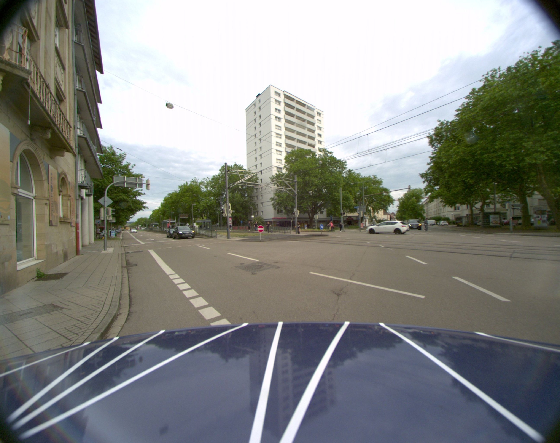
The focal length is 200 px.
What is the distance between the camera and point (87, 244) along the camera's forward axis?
17.2 meters

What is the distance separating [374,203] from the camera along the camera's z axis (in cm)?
7162

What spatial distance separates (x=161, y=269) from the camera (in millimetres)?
8368

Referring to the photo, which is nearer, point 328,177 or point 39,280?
point 39,280

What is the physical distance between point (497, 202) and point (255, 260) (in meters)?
64.4

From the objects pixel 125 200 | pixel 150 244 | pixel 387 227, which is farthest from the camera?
pixel 125 200

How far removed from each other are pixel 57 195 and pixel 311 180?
40.5 meters

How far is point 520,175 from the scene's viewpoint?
84.8 feet

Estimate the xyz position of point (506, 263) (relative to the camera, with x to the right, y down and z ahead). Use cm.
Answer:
(772, 135, 674)

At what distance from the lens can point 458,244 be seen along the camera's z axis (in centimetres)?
1221

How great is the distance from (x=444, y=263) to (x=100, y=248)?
74.2 feet

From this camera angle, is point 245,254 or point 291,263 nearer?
point 291,263

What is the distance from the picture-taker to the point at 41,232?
21.8 ft

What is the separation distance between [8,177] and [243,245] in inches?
455

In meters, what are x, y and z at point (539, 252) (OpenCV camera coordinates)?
(11.27, 1.25, 8.58)

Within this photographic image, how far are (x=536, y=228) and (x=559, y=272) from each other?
30.6 m

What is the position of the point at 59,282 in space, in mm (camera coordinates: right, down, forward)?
(-6965, 1832, 6169)

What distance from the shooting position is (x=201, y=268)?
7.97m

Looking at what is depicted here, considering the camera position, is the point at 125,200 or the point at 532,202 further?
the point at 532,202

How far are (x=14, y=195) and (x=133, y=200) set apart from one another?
28.9m

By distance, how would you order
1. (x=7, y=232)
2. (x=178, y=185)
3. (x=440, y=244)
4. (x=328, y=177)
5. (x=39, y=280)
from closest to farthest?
(x=7, y=232), (x=39, y=280), (x=440, y=244), (x=328, y=177), (x=178, y=185)

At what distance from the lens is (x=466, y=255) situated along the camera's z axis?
8.22 meters

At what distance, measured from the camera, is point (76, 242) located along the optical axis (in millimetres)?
10770
